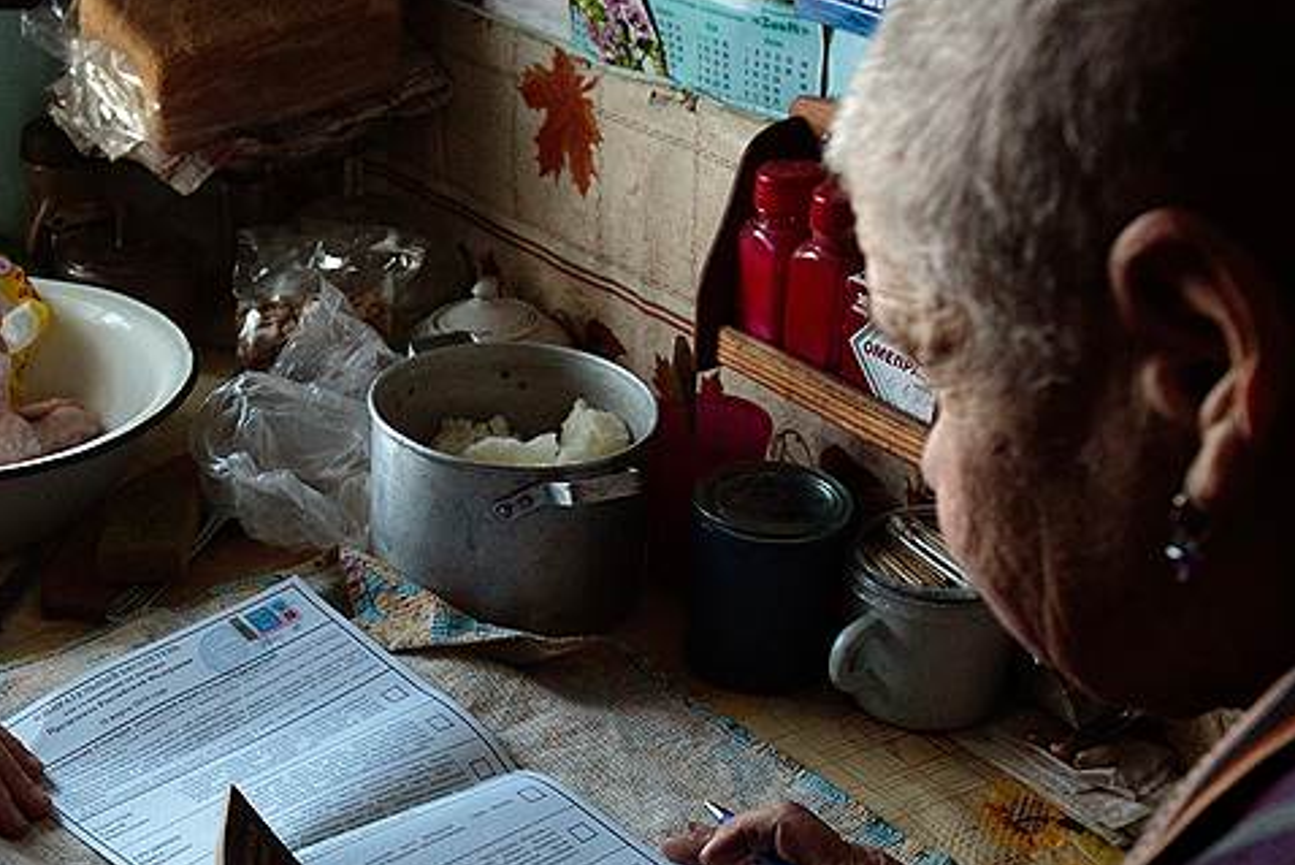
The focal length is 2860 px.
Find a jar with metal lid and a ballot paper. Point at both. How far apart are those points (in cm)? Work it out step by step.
Jar with metal lid: pixel (765, 576), depth: about 152.5 cm
Ballot paper: pixel (399, 844), depth: about 143.2 cm
Gap in the image plane: about 24.2 cm
Depth gap = 152.5 - 143.2 = 9.3 cm
Distance = sqrt(gap in the image plane^2 + depth gap^2) = sqrt(24.2^2 + 9.3^2) = 25.9 cm
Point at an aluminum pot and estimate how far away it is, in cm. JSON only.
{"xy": [502, 505], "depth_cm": 155.5}
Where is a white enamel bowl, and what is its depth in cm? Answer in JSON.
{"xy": [23, 492], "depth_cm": 166.7}
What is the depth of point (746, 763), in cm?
149.4
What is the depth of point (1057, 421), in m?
1.039
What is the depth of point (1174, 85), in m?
0.971
